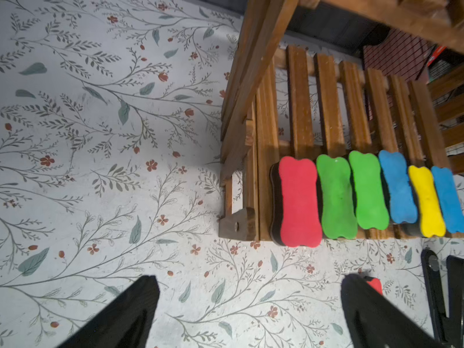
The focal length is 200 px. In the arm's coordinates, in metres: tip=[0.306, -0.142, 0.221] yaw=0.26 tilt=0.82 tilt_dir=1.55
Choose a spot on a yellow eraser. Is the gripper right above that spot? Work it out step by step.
Yellow eraser: pixel (431, 221)
Going straight down, the gripper lands at: (207, 255)
Gap right in the picture ≈ 0.207 m
Gap up in the picture ≈ 0.034 m
Picture right, in the arm's axes = (cos(yaw), sin(yaw)) = (cos(0.26), sin(0.26)) = (0.966, 0.257)
Picture up, in the arm's axes = (-sin(yaw), cos(yaw)) = (-0.257, 0.966)
Move = gap right * picture right + gap up * picture up = 0.207 * (0.966, 0.257) + 0.034 * (-0.257, 0.966) = (0.191, 0.086) m
Target = tip + move = (0.306, -0.142) + (0.191, 0.086) = (0.497, -0.056) m
Distance to move = sqrt(0.191^2 + 0.086^2) = 0.209 m
Lined up (within 0.02 m)? 0.209 >= 0.02, so no
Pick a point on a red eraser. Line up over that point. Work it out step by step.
Red eraser: pixel (302, 228)
Going straight down, the gripper lands at: (207, 255)
Gap right in the picture ≈ 0.057 m
Gap up in the picture ≈ 0.026 m
Picture right, in the arm's axes = (cos(yaw), sin(yaw)) = (cos(0.26), sin(0.26)) = (0.966, 0.257)
Picture up, in the arm's axes = (-sin(yaw), cos(yaw)) = (-0.257, 0.966)
Move = gap right * picture right + gap up * picture up = 0.057 * (0.966, 0.257) + 0.026 * (-0.257, 0.966) = (0.048, 0.040) m
Target = tip + move = (0.306, -0.142) + (0.048, 0.040) = (0.354, -0.102) m
Distance to move = sqrt(0.048^2 + 0.040^2) = 0.062 m
Lined up to begin with (within 0.02 m)? 0.062 >= 0.02, so no
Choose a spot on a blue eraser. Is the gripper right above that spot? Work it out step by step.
Blue eraser: pixel (392, 161)
Going straight down, the gripper lands at: (207, 255)
Gap right in the picture ≈ 0.169 m
Gap up in the picture ≈ 0.091 m
Picture right, in the arm's axes = (cos(yaw), sin(yaw)) = (cos(0.26), sin(0.26)) = (0.966, 0.257)
Picture up, in the arm's axes = (-sin(yaw), cos(yaw)) = (-0.257, 0.966)
Move = gap right * picture right + gap up * picture up = 0.169 * (0.966, 0.257) + 0.091 * (-0.257, 0.966) = (0.140, 0.131) m
Target = tip + move = (0.306, -0.142) + (0.140, 0.131) = (0.446, -0.011) m
Distance to move = sqrt(0.140^2 + 0.131^2) = 0.192 m
Lined up (within 0.02 m)? 0.192 >= 0.02, so no
